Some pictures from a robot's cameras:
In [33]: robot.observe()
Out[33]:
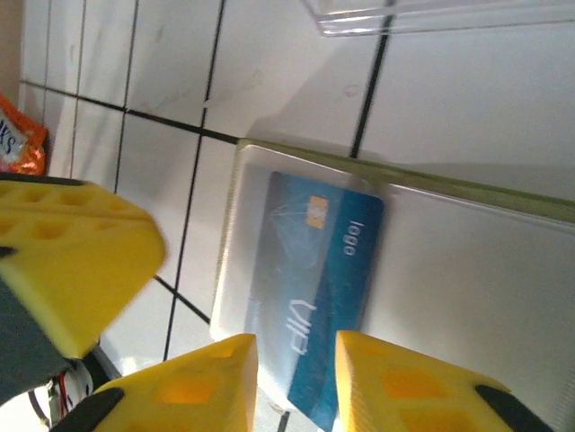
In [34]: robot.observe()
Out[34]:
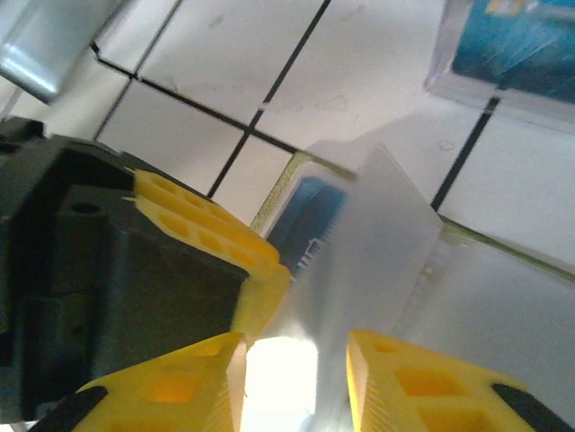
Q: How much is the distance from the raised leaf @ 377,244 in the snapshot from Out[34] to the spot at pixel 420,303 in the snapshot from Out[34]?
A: Around 1 in.
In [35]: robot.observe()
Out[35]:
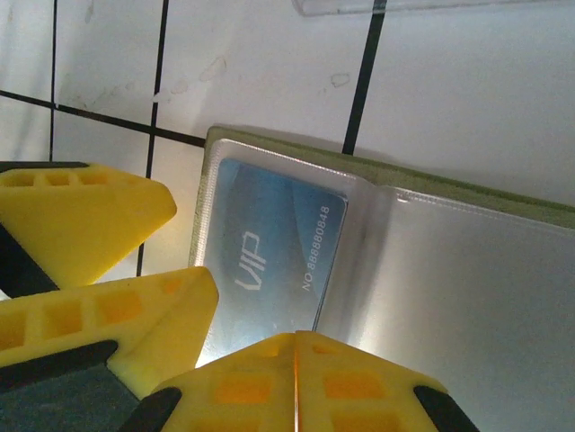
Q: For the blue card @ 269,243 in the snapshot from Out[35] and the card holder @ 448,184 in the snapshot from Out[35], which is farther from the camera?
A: The blue card.
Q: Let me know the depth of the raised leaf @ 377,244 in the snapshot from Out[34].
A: Around 6 in.
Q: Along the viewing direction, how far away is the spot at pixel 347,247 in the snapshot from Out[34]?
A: Around 6 in.
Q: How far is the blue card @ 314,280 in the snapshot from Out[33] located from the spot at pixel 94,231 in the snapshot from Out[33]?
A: Around 3 in.
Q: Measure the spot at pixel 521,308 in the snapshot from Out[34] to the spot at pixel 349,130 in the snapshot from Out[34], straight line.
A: Around 4 in.
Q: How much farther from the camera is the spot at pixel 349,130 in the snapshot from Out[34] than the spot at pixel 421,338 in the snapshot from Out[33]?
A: 2 in.
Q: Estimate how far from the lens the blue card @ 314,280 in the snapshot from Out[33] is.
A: Around 5 in.
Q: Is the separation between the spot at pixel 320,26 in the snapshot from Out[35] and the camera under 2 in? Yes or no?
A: No.
